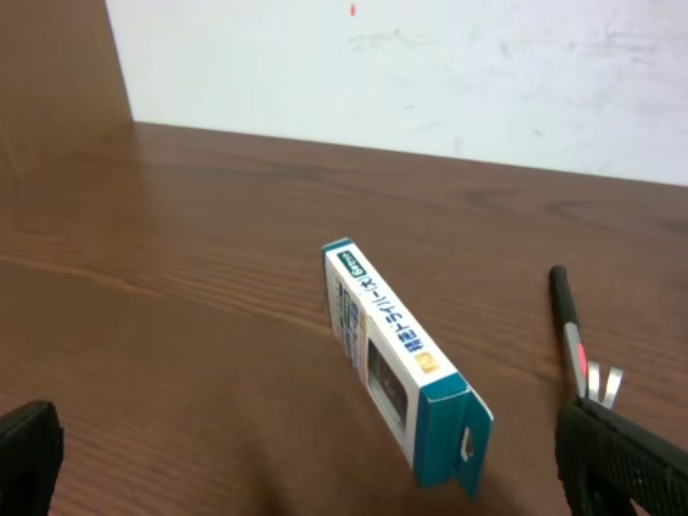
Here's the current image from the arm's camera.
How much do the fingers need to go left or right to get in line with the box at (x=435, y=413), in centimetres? Roughly 5.0 cm to the right.
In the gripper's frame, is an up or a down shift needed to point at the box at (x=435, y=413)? The gripper should go down.
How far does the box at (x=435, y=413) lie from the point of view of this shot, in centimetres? Roughly 20.8 cm from the viewpoint.
